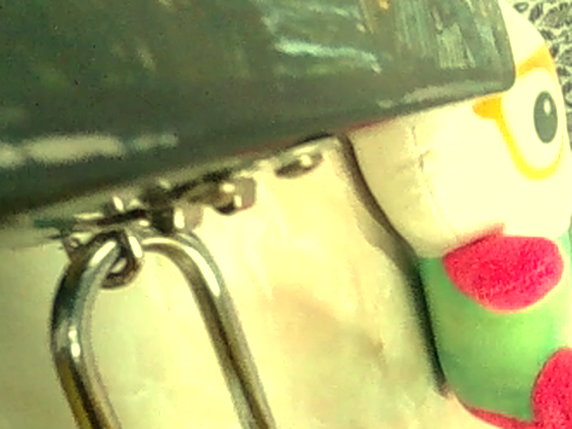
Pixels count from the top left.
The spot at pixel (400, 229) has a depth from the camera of 29.3 centimetres.
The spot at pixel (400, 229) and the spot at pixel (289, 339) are 9.3 centimetres apart.
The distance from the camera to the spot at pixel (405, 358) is 30.2 centimetres.
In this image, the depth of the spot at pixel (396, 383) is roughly 28.5 centimetres.
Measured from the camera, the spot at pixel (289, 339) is 21.8 centimetres away.
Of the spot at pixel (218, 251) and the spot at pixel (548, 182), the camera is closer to the spot at pixel (218, 251).
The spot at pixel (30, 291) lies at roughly 13.1 centimetres from the camera.
